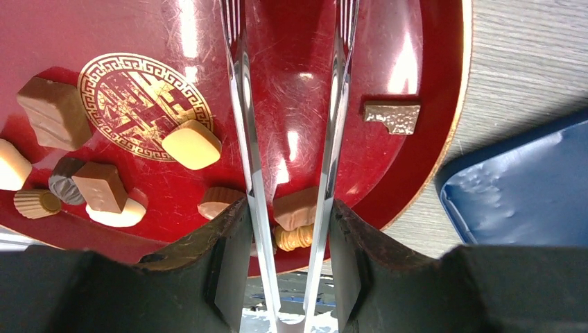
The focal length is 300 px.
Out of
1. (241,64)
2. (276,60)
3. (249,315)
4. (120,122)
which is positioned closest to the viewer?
(241,64)

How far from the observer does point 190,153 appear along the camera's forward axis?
16.6 centimetres

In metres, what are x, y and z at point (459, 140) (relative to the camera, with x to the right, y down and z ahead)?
(0.093, -0.016, 0.168)

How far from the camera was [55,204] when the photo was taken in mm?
216

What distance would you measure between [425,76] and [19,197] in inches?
10.36

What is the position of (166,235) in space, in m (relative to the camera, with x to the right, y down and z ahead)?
(-0.109, 0.057, 0.254)

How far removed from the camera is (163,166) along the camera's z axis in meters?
0.191

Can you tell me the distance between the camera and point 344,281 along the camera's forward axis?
0.089 meters

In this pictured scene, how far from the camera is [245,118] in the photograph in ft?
0.393

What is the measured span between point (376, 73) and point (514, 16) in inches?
2.26

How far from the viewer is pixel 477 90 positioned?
5.72 inches

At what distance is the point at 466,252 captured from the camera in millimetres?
34

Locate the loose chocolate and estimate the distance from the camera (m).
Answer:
(192,144), 0.162 m

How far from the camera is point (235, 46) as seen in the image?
0.386 ft

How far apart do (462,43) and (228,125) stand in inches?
4.51

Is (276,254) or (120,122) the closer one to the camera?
(120,122)

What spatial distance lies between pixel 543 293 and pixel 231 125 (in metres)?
0.151

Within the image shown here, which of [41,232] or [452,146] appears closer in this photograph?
[452,146]

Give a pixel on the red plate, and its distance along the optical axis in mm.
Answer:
(298, 90), 147 mm
